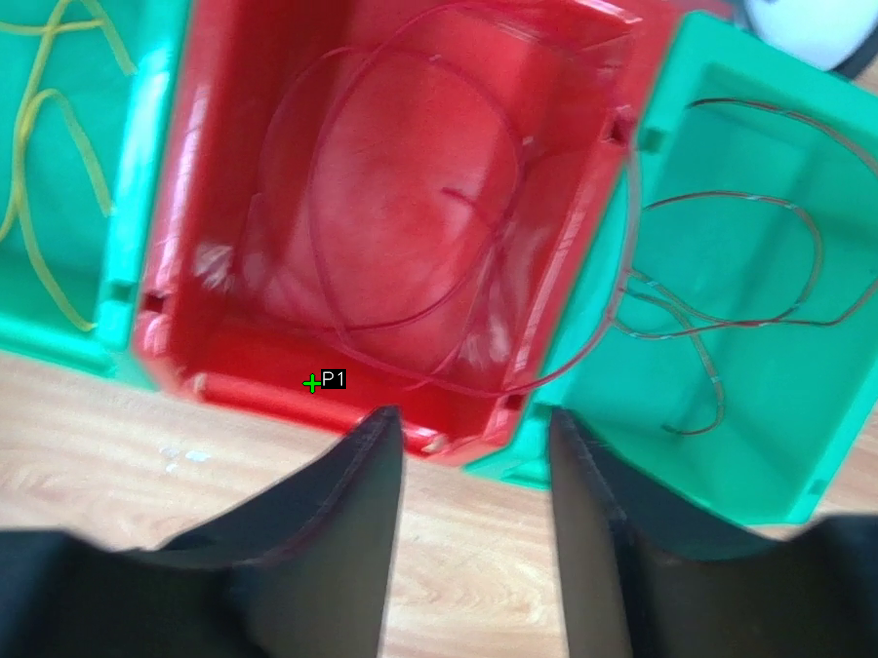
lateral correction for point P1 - Left.
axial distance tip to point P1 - 0.062 m.
